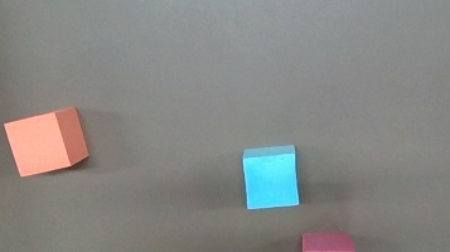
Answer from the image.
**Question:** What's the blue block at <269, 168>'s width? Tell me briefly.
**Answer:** Roughly 5.7 cm.

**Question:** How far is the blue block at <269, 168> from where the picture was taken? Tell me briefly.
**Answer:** That's 54.2 cm.

